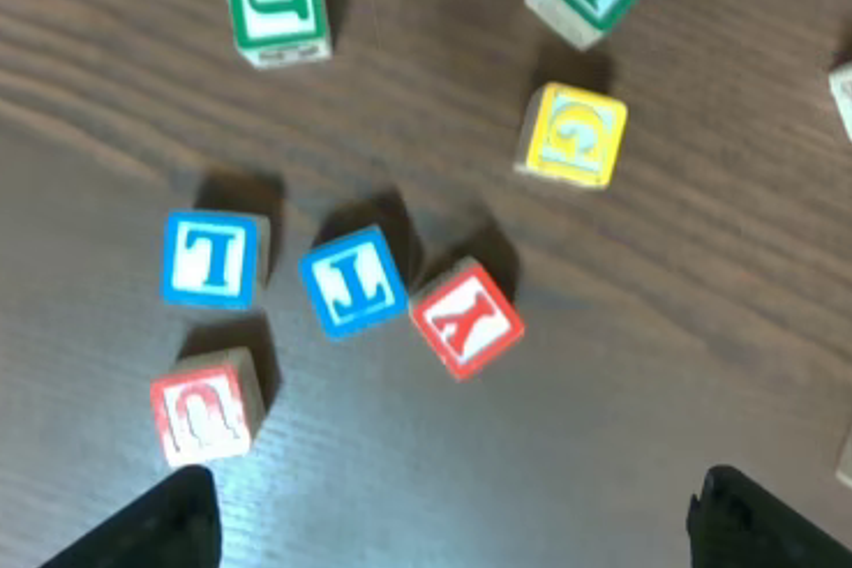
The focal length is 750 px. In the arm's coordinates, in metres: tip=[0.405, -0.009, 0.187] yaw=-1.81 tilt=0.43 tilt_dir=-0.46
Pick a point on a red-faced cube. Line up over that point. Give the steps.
Red-faced cube: at (462, 315)
Spot straight below the gripper: (400, 323)
Error right in the image ~ 0.022 m
Error up in the image ~ 0.003 m
Image right, in the arm's axes = (cos(yaw), sin(yaw)) = (cos(-1.81), sin(-1.81)) = (-0.237, -0.972)
Image up, in the arm's axes = (-sin(yaw), cos(yaw)) = (0.972, -0.237)
Move = error right * image right + error up * image up = 0.022 * (-0.237, -0.972) + 0.003 * (0.972, -0.237) = (-0.002, -0.022) m
New position = tip + move = (0.405, -0.009) + (-0.002, -0.022) = (0.403, -0.031) m
Length of the move = sqrt((-0.002)**2 + (-0.022)**2) = 0.022 m
Already lined up (within 0.02 m)? 0.022 >= 0.02, so no
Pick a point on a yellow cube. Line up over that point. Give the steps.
Yellow cube: at (576, 118)
Spot straight below the gripper: (400, 323)
Error right in the image ~ 0.060 m
Error up in the image ~ 0.071 m
Image right, in the arm's axes = (cos(yaw), sin(yaw)) = (cos(-1.81), sin(-1.81)) = (-0.237, -0.972)
Image up, in the arm's axes = (-sin(yaw), cos(yaw)) = (0.972, -0.237)
Move = error right * image right + error up * image up = 0.060 * (-0.237, -0.972) + 0.071 * (0.972, -0.237) = (0.055, -0.075) m
New position = tip + move = (0.405, -0.009) + (0.055, -0.075) = (0.460, -0.084) m
Length of the move = sqrt(0.055**2 + (-0.075)**2) = 0.093 m
Already lined up (within 0.02 m)? 0.093 >= 0.02, so no
